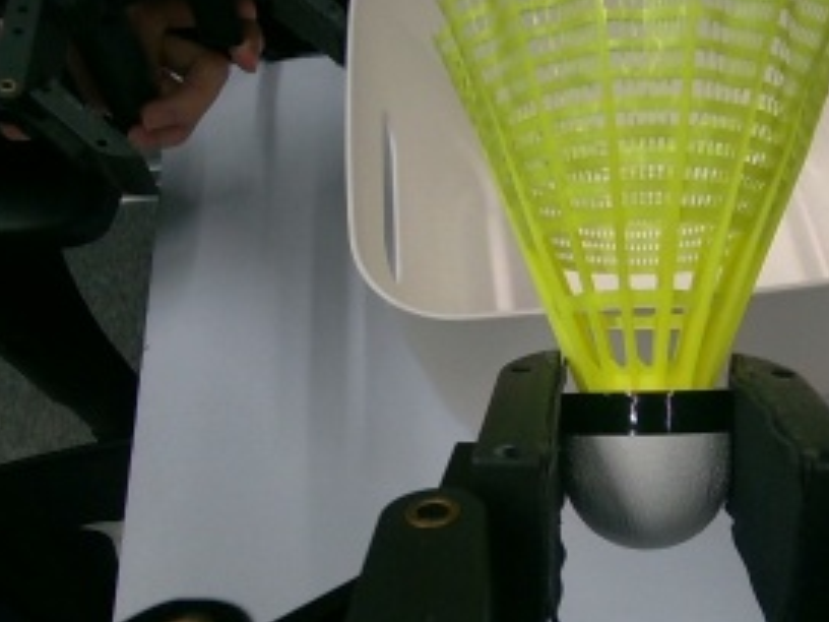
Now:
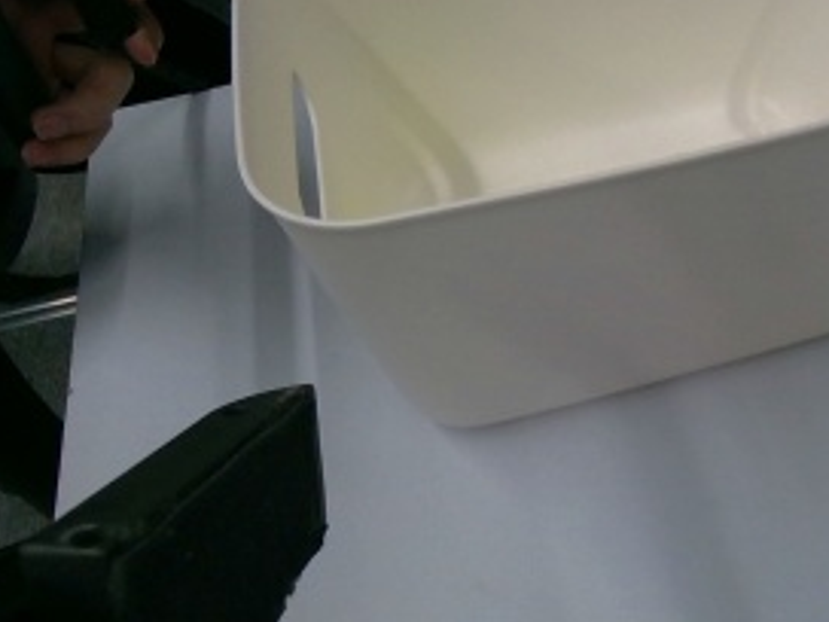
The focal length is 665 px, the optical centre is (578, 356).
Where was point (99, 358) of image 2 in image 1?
[170, 319]
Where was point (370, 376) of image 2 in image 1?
[410, 373]
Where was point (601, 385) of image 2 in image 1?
hidden
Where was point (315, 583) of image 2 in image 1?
[349, 552]
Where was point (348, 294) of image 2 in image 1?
[419, 349]
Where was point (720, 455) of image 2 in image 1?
hidden
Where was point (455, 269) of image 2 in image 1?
[512, 346]
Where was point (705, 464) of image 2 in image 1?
hidden
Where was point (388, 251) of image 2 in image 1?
[461, 333]
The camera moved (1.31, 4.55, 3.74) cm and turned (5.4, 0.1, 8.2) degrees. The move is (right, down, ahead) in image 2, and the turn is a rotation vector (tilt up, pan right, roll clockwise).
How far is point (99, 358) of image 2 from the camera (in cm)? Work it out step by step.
Match in image 1: (170, 319)
Lens distortion: small
Corrected for the turn = (170, 319) rotated by (-5.4, -0.1, -8.2) degrees = (170, 440)
Disparity in y = 440 - 358 = 82 px
Pixels from centre = 440 - 356 = 84 px
Depth = (focal length × move down - pixels from centre × move ahead) / disparity = (665 × 4.55 - 84 × 3.74) / 82 = (3025.75 - 314.16) / 82 = 2711.59 / 82 = 33.1 cm
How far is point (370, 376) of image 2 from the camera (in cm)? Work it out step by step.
Match in image 1: (410, 373)
Lens distortion: small
Corrected for the turn = (410, 373) rotated by (-5.4, -0.1, -8.2) degrees = (416, 460)
Disparity in y = 460 - 376 = 84 px
Pixels from centre = 460 - 356 = 104 px
Depth = (focal length × move down - pixels from centre × move ahead) / disparity = (665 × 4.55 - 104 × 3.74) / 84 = (3025.75 - 388.96) / 84 = 2636.79 / 84 = 31.4 cm
